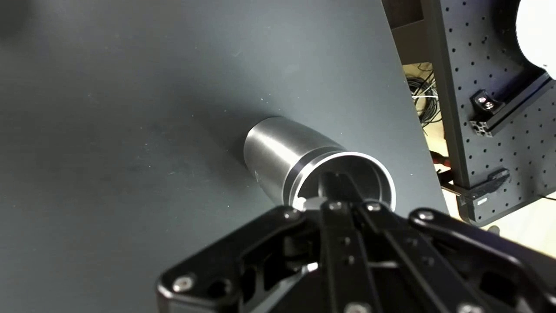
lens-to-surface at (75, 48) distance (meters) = 0.373
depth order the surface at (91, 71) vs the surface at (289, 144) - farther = surface at (91, 71)
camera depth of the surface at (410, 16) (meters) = 0.753
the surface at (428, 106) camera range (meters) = 1.333
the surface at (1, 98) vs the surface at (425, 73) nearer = surface at (1, 98)
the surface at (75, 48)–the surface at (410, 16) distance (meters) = 0.697
